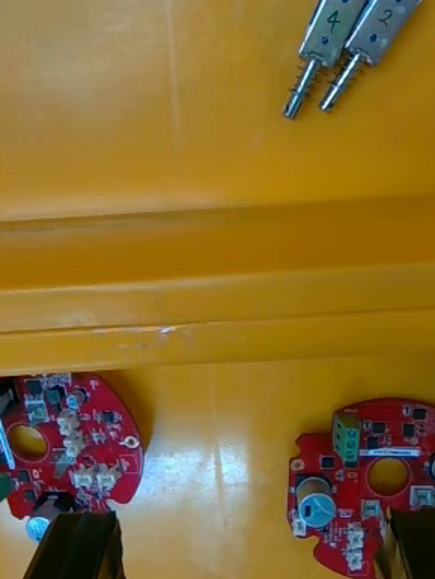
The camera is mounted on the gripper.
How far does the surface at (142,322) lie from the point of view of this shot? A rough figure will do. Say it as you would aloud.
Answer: Seven inches.
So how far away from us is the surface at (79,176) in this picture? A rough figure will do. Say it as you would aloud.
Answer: Nine inches.
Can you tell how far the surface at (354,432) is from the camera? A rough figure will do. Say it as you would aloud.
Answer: Ten inches.
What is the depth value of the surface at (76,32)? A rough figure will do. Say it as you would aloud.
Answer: Eight inches.
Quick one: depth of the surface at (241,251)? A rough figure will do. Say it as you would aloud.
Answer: Eight inches.
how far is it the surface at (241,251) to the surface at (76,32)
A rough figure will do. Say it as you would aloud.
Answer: Four inches.
